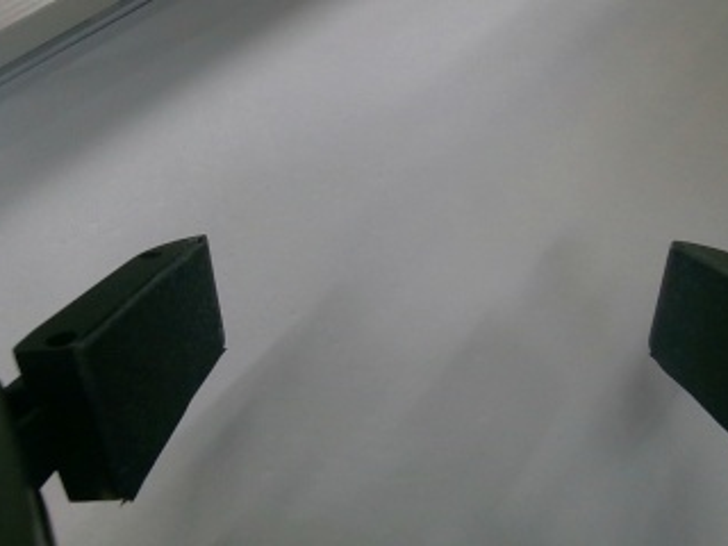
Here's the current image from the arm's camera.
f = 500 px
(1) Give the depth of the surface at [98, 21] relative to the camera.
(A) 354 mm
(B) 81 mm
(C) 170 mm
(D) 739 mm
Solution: (C)
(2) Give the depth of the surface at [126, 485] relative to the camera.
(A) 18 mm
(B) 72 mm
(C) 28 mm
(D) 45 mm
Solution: (B)
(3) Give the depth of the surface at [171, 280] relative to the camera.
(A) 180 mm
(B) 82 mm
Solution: (B)
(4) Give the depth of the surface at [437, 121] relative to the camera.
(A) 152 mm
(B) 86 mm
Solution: (A)
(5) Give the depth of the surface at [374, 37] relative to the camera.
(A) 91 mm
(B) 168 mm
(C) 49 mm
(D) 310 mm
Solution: (B)
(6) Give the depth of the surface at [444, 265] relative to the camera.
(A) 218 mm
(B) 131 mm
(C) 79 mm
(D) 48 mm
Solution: (B)
